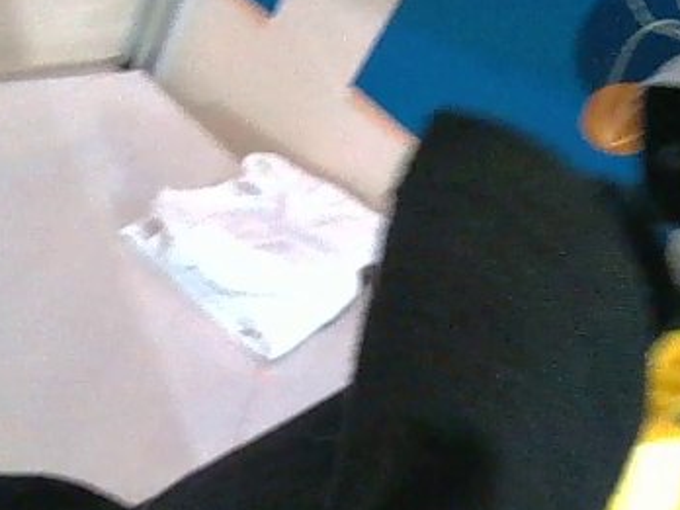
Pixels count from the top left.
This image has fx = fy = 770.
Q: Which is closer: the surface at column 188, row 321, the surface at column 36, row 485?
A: The surface at column 36, row 485
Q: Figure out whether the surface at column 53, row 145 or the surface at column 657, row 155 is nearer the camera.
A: The surface at column 657, row 155
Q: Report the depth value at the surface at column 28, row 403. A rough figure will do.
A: 48 centimeters
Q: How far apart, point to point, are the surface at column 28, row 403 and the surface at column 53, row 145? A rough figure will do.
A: 29 centimeters
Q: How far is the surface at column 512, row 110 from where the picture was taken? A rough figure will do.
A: 71 centimeters
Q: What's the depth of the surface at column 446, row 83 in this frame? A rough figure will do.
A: 74 centimeters
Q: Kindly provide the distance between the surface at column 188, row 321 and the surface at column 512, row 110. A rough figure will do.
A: 34 centimeters
